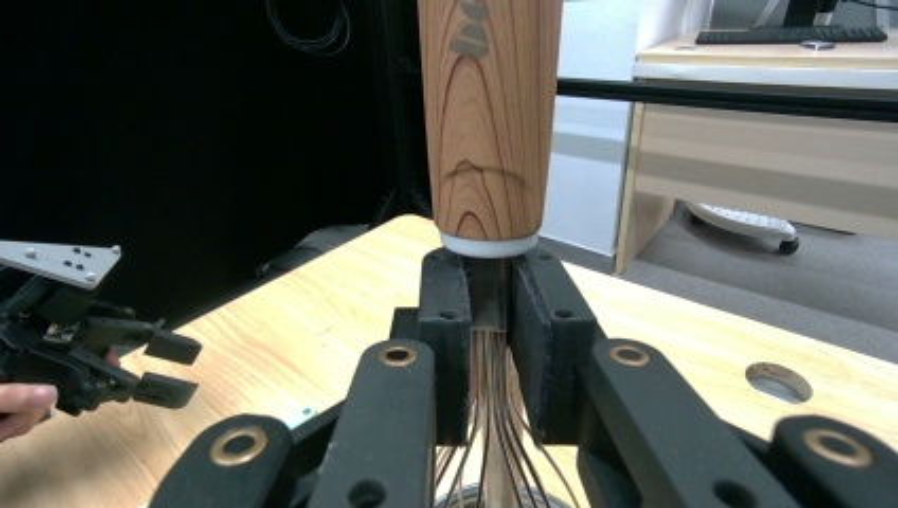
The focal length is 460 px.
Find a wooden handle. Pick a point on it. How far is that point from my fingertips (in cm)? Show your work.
Where the fingertips would meet: pixel (484, 280), depth ≈ 11.2 cm
Wooden handle: pixel (488, 37), depth ≈ 7.7 cm
Forward = object depth − fingertip depth = 7.7 − 11.2 = -3.5 cm
Right of the fingertips ≈ -0.2 cm
Down from the fingertips ≈ -4.3 cm
Total distance = √(forward² + right² + down²) = √((-3.5)² + (-0.2)² + (-4.3)²) = 5.5 cm
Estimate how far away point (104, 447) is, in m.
0.393
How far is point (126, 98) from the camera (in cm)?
114.3
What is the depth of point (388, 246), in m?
0.684
